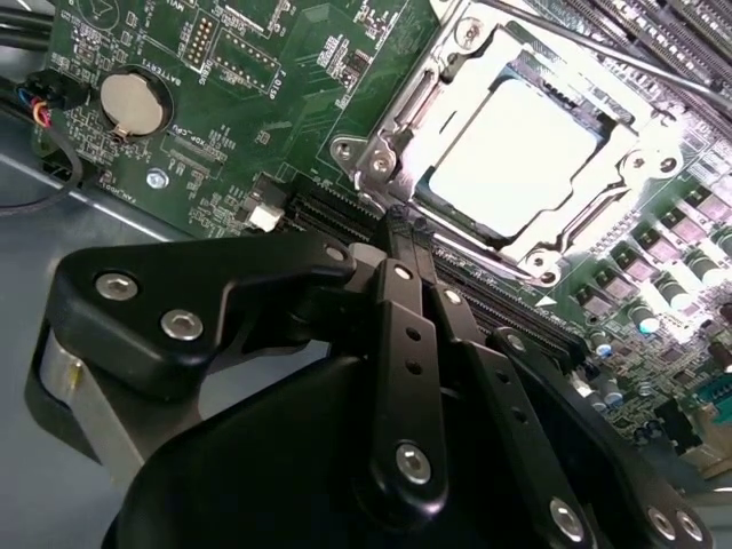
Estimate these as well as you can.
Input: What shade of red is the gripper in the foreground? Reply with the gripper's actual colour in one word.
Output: Black
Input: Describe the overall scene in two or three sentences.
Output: A black robotic gripper with silver screws reaches over a green circuit board covered in electronic components. A processor socket with a metal frame sits near the top, brightly lit by glare. Black slots, small capacitors and a round battery are also on the board, with a plain grey surface to the left.
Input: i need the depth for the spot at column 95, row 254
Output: about 8 cm
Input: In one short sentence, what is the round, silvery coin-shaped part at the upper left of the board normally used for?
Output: It is a battery that keeps the board's clock and settings powered when the computer is off.
